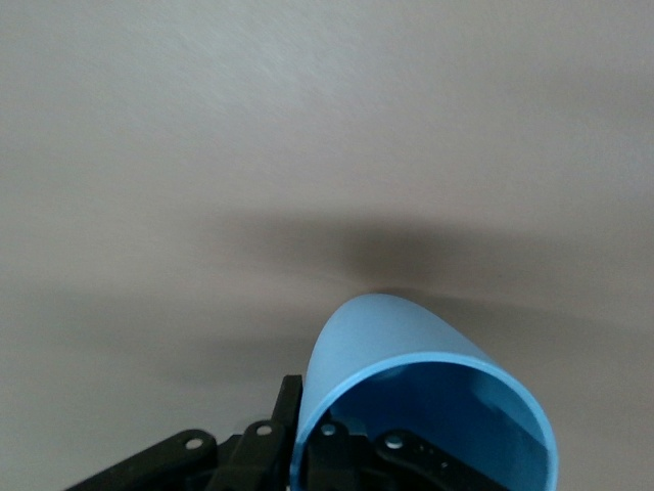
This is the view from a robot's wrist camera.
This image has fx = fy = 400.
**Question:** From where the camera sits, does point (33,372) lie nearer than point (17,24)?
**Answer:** no

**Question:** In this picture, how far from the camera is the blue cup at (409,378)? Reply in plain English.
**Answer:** The blue cup at (409,378) appears at a camera distance of 214 mm.

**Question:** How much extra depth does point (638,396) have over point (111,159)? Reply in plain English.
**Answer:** The camera's distance to point (638,396) is greater than its distance to point (111,159) by 49 mm.

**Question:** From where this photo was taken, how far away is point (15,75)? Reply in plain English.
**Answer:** Seen from the camera, point (15,75) lies at a depth of 201 mm.

